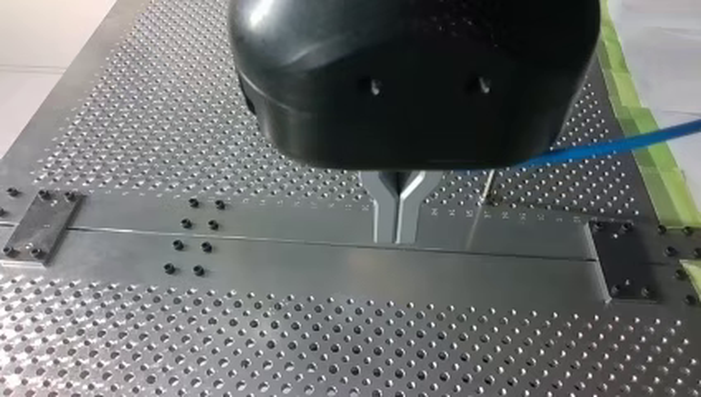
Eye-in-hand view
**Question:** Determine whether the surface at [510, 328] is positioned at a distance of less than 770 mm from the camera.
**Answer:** yes

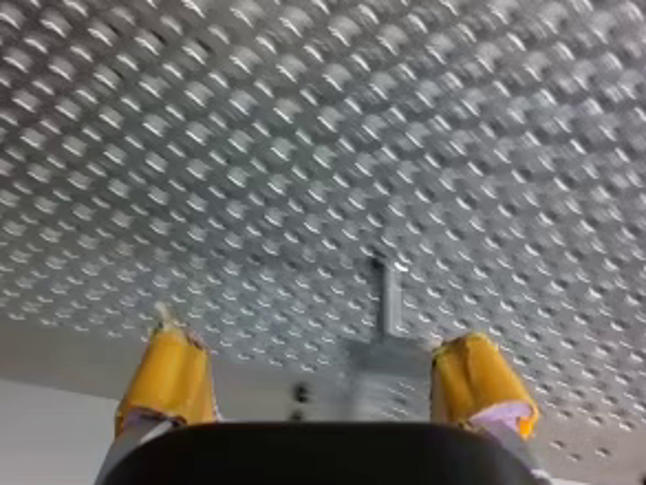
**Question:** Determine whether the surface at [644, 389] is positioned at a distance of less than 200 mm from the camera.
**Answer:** no

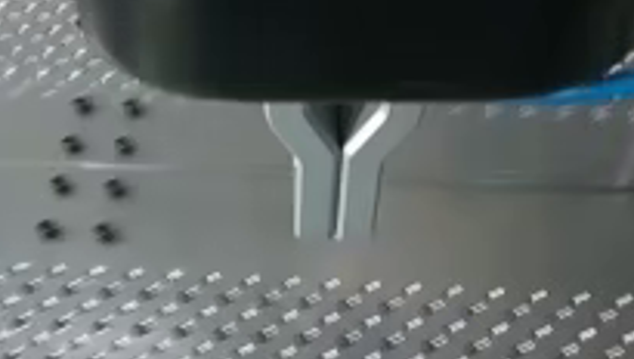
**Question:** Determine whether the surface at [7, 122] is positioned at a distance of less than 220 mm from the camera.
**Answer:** no

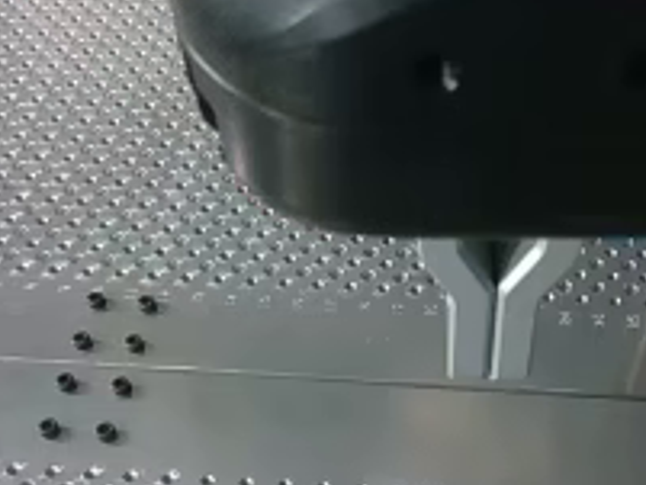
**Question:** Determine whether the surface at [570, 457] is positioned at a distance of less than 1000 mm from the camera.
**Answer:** yes

